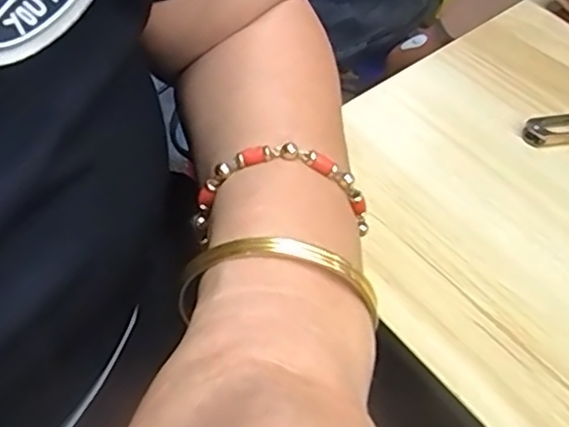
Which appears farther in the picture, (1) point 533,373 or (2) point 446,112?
(2) point 446,112

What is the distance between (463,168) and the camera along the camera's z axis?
0.360 m

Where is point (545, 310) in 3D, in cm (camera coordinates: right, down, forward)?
(12.2, 4.3, 30.8)

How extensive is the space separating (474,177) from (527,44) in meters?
0.136

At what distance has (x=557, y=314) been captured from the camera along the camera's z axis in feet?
1.011

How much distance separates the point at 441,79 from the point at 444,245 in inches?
5.18

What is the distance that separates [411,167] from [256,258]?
20.3 cm

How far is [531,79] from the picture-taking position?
40.7 cm

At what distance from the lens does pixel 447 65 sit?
0.417 meters

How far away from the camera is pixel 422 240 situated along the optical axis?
33.2cm

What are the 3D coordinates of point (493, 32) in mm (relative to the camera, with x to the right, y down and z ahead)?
(149, -130, 439)

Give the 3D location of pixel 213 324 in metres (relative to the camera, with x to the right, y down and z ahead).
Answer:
(-0.018, 0.027, 0.163)

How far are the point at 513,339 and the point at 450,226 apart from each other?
0.064 metres

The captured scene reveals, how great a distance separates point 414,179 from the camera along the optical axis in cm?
35.4

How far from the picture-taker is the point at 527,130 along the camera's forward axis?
375mm

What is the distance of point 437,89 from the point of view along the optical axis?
1.316ft

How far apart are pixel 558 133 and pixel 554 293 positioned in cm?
10.7

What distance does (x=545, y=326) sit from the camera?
12.00 inches

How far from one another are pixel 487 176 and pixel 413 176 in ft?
0.136
